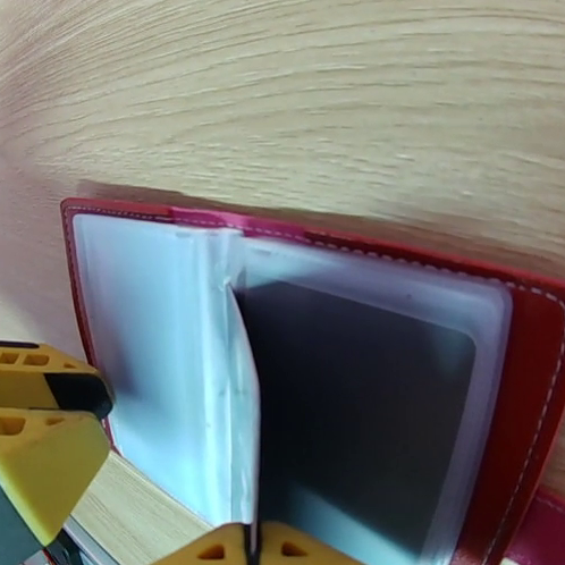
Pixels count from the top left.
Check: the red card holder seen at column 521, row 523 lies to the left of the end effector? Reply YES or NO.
NO

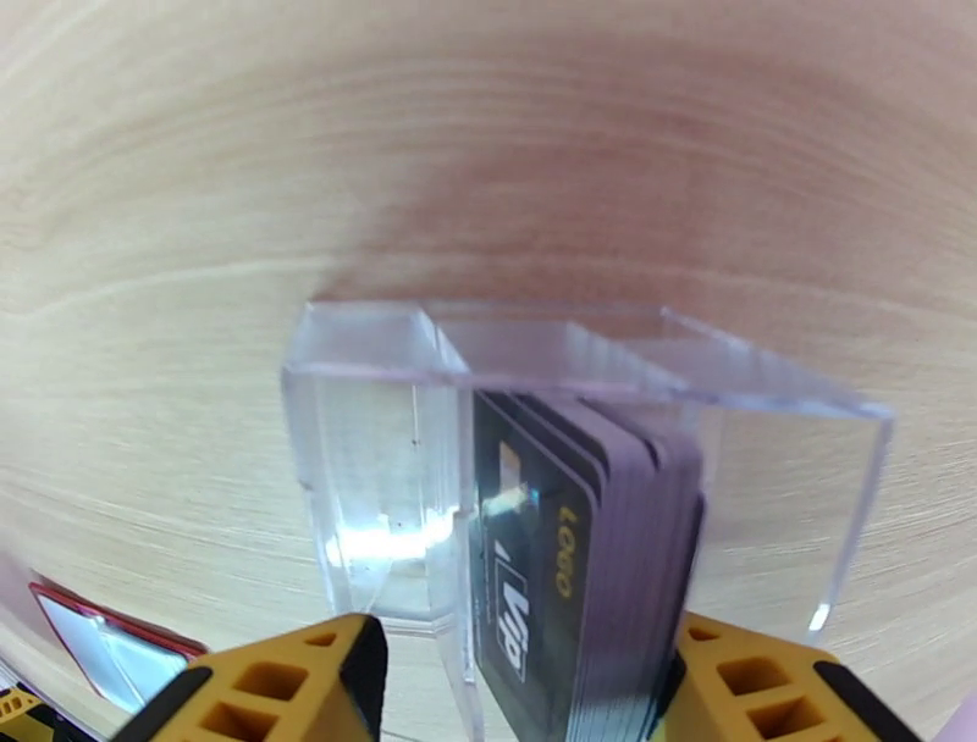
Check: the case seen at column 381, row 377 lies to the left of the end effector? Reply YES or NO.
YES

